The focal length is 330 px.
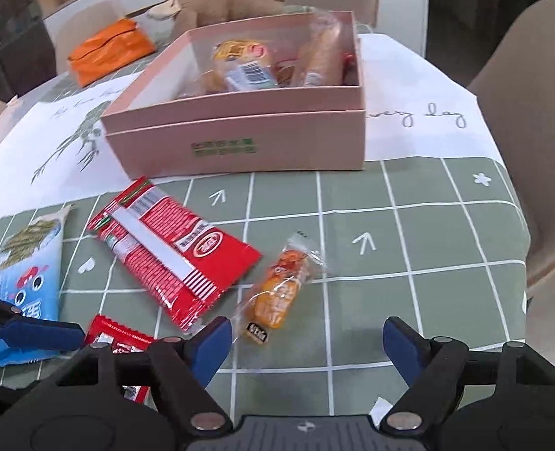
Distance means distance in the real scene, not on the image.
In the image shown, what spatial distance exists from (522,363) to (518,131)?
65.9 cm

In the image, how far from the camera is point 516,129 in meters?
0.527

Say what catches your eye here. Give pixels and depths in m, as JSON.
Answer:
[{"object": "blue seaweed bag", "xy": [30, 274], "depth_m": 0.207}, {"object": "small orange snack", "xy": [280, 292], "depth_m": 0.158}, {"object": "pink box", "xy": [239, 140], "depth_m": 0.224}, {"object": "orange pouch", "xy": [110, 51], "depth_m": 0.487}, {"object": "long red packet", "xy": [173, 252], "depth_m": 0.196}, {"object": "small red packet", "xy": [123, 341], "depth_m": 0.170}]

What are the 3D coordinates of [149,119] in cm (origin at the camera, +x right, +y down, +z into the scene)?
(-9.3, -7.7, 21.9)

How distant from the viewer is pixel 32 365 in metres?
0.173

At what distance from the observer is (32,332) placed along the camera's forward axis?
142mm

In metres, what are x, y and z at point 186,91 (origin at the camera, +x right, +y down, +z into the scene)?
(-0.096, -0.140, 0.321)

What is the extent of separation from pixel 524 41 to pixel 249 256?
2.310 feet

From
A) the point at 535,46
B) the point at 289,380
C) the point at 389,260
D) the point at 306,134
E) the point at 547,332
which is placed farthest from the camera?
the point at 547,332

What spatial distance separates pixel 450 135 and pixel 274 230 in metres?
0.169

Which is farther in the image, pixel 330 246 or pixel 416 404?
pixel 330 246

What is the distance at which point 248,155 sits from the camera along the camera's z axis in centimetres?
23.3

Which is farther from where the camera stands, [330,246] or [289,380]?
[330,246]

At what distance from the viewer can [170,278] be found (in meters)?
0.185

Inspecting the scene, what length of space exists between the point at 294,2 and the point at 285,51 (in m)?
0.676

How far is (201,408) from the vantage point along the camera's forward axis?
0.197 feet

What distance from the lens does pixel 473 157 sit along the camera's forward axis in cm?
22.4

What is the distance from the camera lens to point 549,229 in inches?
17.79
